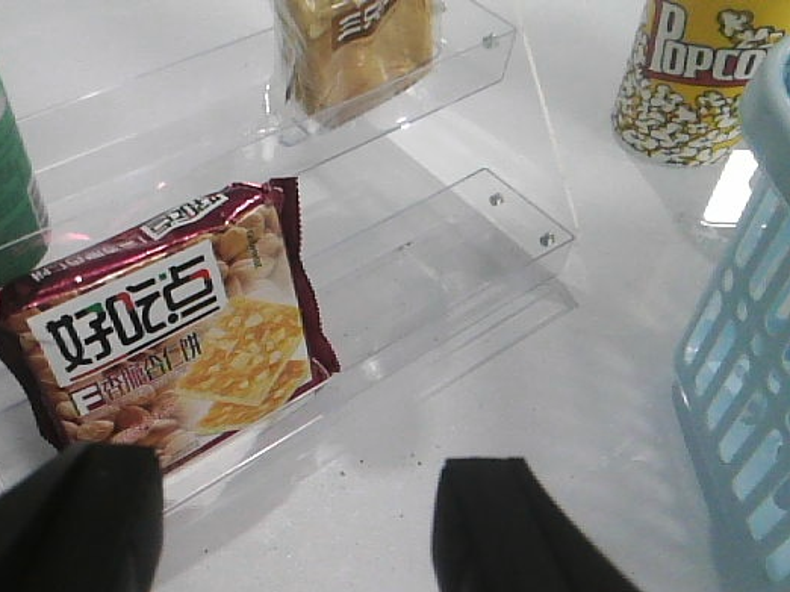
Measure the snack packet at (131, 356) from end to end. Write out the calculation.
Actual span ≈ 13.5 cm
Endpoints: (31, 401), (306, 278)
Span in pixels = √((306 − 31)² + (401 − 278)²) = 301 px
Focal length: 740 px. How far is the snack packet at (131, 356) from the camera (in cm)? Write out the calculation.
Depth = focal length × actual span ÷ span in pixels = 740 × 13.5 ÷ 301 = 33.2 cm
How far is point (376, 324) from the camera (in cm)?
44.3
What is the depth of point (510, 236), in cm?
48.8
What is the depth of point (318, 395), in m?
0.410
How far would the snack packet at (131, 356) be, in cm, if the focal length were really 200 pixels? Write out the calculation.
Depth = focal length × actual span ÷ span in pixels = 200 × 13.5 ÷ 301 = 9.0 cm
